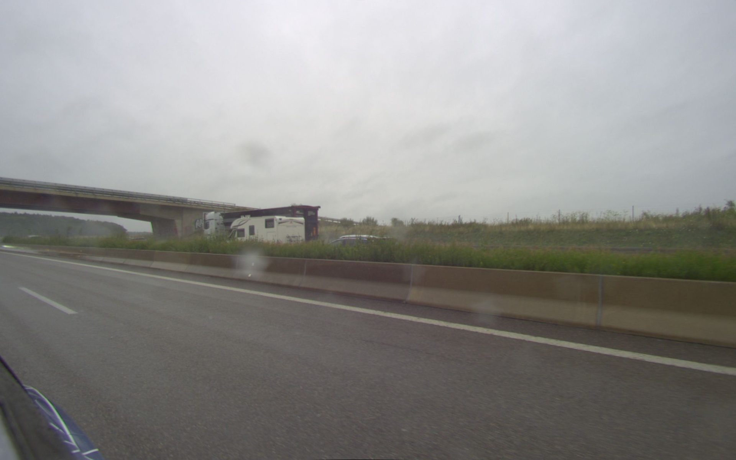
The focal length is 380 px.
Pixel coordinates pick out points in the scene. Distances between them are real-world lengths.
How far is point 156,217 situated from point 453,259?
222 feet

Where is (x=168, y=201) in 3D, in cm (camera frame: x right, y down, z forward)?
(-3303, -453, 6534)

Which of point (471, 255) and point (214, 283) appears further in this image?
point (214, 283)

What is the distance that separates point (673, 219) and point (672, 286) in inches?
956

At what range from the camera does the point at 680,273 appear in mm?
5599

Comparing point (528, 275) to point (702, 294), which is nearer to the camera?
point (702, 294)

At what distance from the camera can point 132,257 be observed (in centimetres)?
1928

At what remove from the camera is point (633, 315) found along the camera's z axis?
559 cm

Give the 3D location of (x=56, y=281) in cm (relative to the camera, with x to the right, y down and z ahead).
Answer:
(-1150, 193, 1440)

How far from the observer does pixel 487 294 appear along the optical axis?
7107 millimetres

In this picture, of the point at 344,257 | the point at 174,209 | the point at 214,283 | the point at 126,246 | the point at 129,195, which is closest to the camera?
the point at 344,257

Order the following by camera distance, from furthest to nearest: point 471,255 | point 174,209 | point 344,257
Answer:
point 174,209 > point 344,257 > point 471,255

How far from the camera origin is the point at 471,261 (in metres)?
7.71

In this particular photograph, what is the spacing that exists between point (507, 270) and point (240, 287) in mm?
8032

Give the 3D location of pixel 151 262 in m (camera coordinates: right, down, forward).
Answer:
(-9.66, 1.49, 17.56)

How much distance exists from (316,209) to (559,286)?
22511 millimetres

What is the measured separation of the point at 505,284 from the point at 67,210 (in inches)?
2660

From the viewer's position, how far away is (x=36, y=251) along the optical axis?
34157 millimetres

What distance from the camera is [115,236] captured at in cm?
2523

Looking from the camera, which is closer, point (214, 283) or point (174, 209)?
point (214, 283)

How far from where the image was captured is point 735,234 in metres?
21.1

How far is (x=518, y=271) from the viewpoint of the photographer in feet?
23.3

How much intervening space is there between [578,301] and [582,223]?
2508 cm
